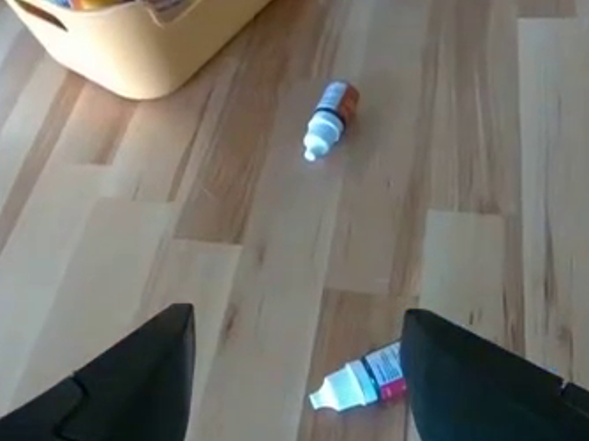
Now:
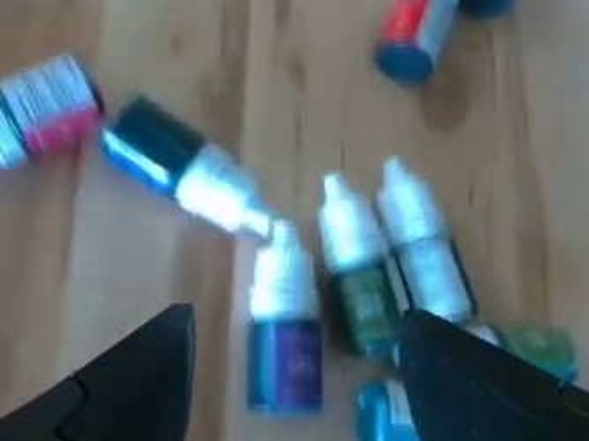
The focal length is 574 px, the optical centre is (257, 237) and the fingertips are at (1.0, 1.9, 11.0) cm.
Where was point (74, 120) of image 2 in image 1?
[411, 381]
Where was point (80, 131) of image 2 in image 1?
[410, 388]
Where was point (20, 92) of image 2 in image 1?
[376, 359]
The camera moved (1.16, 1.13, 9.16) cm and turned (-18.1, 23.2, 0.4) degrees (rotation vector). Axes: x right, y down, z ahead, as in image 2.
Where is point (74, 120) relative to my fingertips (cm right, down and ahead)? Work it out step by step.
Match in image 1: (411, 381)
Lens distortion: small
With the camera's turn undone = (411, 381) rotated by (18.1, -23.2, -0.4) degrees = (172, 193)
Shift in x = 172 - 74 = 98 px
Pixels from centre = 172 - 257 = -85 px
Depth = (focal length * move right - pixels from centre * move ahead) / shift = (574 * 1.16 - (-85) * 9.16) / 98 = (665.84 - (-778.6)) / 98 = 1444.44 / 98 = 14.7 cm
Right of the camera = (x - centre x) * depth / focal length = (74 - 257) * 14.7 / 574 = -4.7 cm
Down from the camera = (y - centre y) * depth / focal length = (120 - 237) * 14.7 / 574 = -3.0 cm
From the fingertips = (right, down, depth) - fingertips = (-4.7, -3.0, 14.7) - (1.0, 1.9, 11.0) = (-5.7, -4.9, 3.7) cm
Between the fingers? no
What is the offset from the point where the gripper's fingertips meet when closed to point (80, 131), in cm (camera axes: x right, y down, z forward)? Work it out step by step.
Match in image 1: (410, 388)
Lens distortion: small
With the camera's turn undone = (410, 388) rotated by (18.1, -23.2, -0.4) degrees = (171, 199)
Shift in x = 171 - 80 = 91 px
Pixels from centre = 171 - 257 = -86 px
Depth = (focal length * move right - pixels from centre * move ahead) / shift = (574 * 1.16 - (-86) * 9.16) / 91 = (665.84 - (-787.76)) / 91 = 1453.6 / 91 = 16.0 cm
Right of the camera = (x - centre x) * depth / focal length = (80 - 257) * 16.0 / 574 = -4.9 cm
Down from the camera = (y - centre y) * depth / focal length = (131 - 237) * 16.0 / 574 = -3.0 cm
From the fingertips = (right, down, depth) - fingertips = (-4.9, -3.0, 16.0) - (1.0, 1.9, 11.0) = (-5.9, -4.9, 5.0) cm
Between the fingers? no
